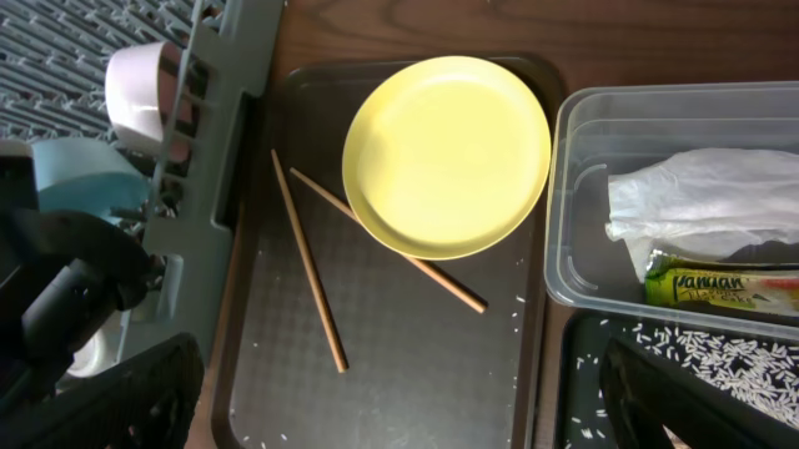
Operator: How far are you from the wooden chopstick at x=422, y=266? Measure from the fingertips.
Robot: 26.6 cm
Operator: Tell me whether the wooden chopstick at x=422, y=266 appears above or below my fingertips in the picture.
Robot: above
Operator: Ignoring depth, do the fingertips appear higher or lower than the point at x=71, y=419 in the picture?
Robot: higher
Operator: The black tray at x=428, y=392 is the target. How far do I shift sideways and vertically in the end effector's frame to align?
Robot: right: 2.7 cm, down: 20.2 cm
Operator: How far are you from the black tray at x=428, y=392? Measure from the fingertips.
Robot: 27.2 cm
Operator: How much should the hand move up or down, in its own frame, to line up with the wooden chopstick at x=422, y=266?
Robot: down: 11.3 cm
